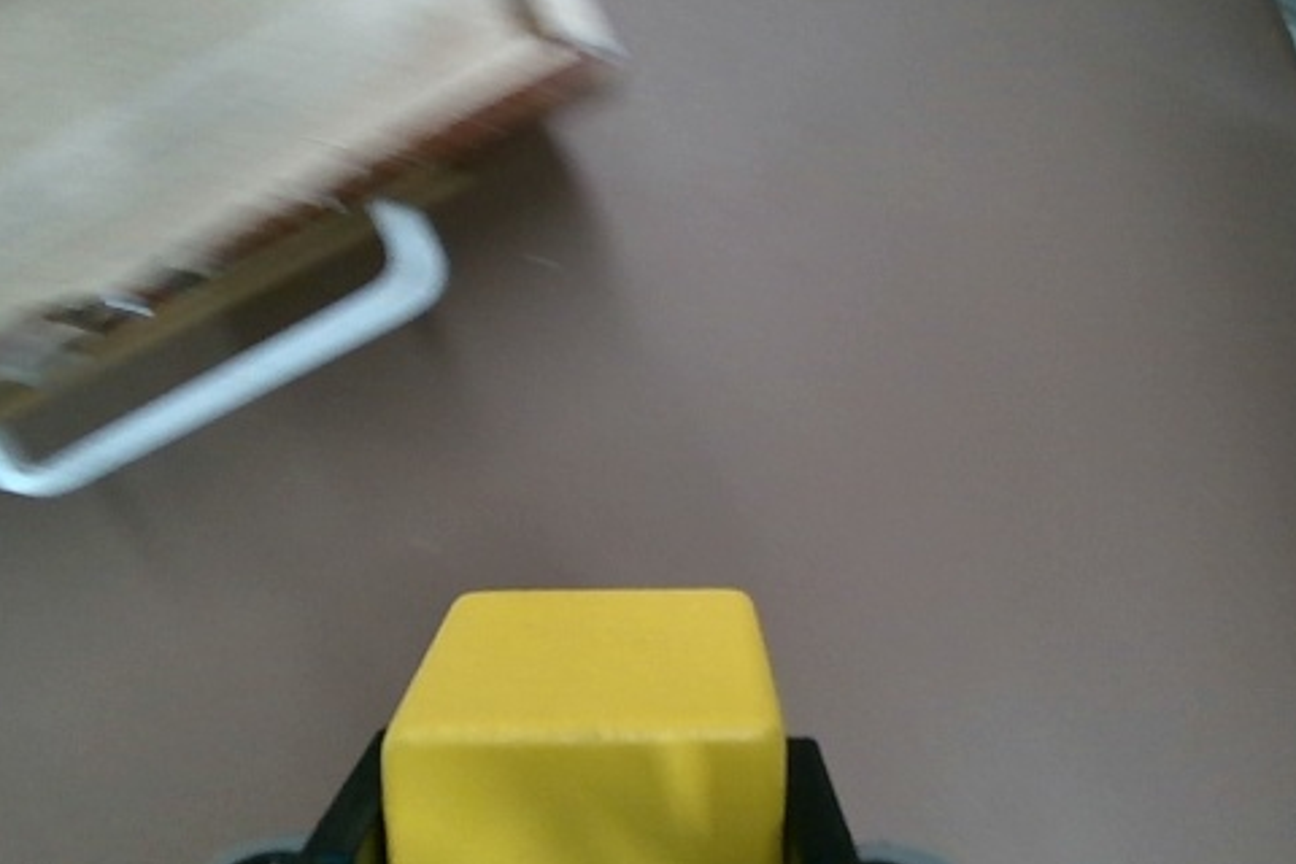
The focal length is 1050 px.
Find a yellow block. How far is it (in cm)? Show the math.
Pixel: (587, 743)
Opposite edges: (387, 823), (781, 823)
Span in pixels = 781 − 387 = 394 px
Real span ≈ 4.9 cm
Distance from the camera = focal length × real span ÷ span in pixels = 1050 × 4.9 ÷ 394 = 13.1 cm
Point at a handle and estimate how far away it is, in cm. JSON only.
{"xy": [417, 271], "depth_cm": 35.5}
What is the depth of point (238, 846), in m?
0.501
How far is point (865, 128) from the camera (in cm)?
49.2
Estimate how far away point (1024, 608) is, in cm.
51.1
